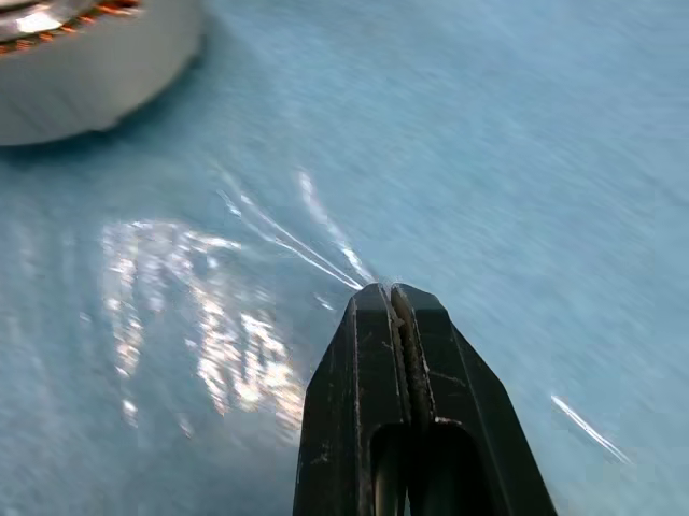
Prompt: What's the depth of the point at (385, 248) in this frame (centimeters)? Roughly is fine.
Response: 12 cm

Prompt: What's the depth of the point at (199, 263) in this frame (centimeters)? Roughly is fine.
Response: 11 cm

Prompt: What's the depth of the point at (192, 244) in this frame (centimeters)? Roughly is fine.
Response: 11 cm

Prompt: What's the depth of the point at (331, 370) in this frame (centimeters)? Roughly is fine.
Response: 7 cm

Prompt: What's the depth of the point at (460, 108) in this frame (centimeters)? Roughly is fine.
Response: 14 cm

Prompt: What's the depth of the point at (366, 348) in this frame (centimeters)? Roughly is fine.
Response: 7 cm

